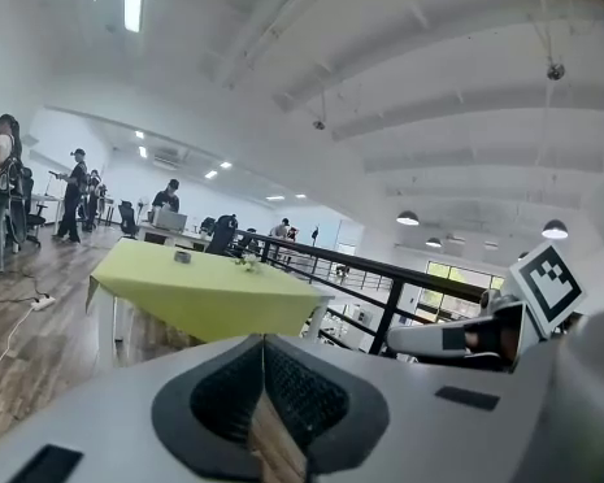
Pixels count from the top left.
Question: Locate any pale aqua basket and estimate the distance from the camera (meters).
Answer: Can't see any pale aqua basket

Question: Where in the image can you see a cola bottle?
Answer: Not in frame

